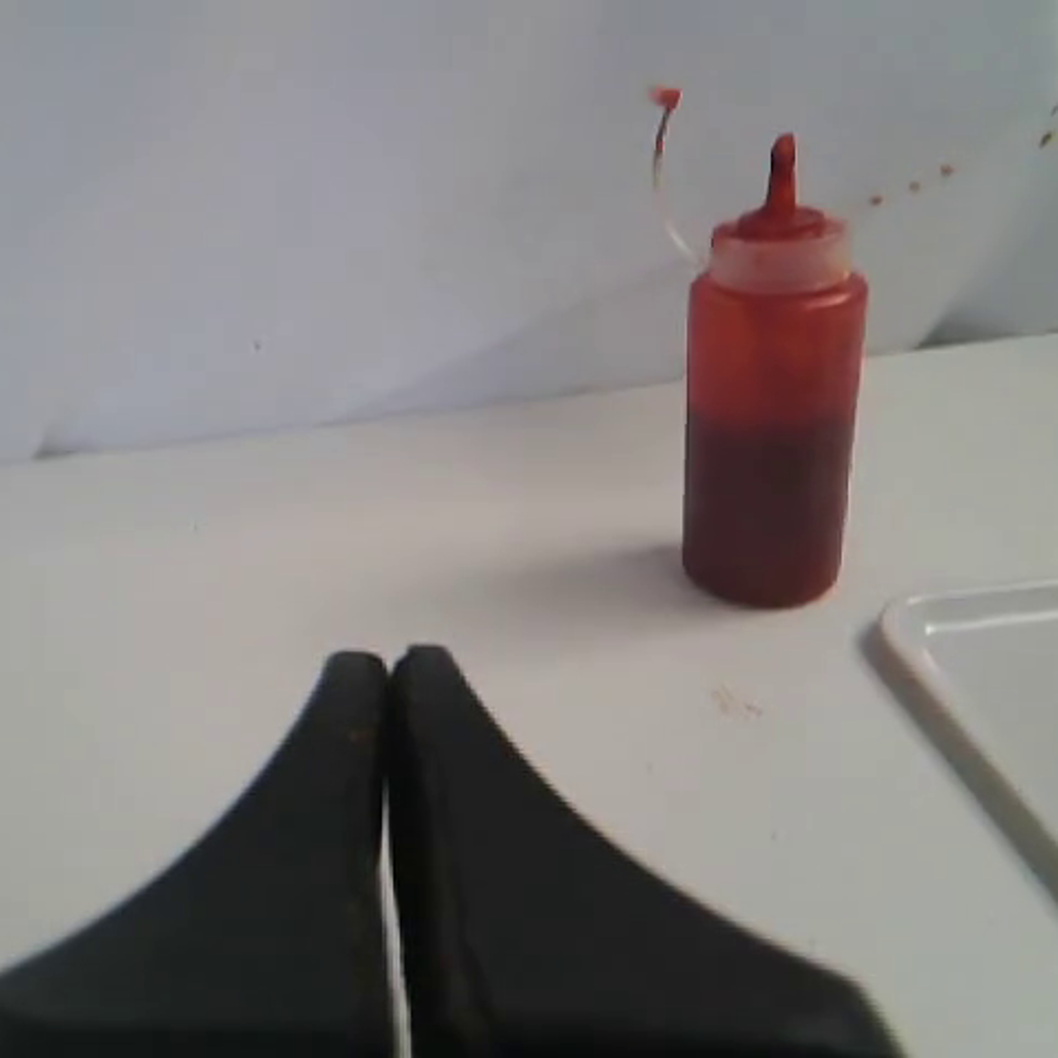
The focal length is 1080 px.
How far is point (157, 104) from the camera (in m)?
0.591
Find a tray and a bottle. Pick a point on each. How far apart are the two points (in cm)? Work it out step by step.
Tray: pixel (979, 641), depth ≈ 45.5 cm
Bottle: pixel (774, 407), depth ≈ 44.9 cm
Offset in the image plane ≈ 13.0 cm
Depth offset = 45.5 - 44.9 = 0.6 cm
Total distance = √(offset in the image plane² + depth offset²) = √(13.0² + 0.6²) = 13.0 cm
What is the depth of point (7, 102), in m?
0.582
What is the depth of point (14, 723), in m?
0.470
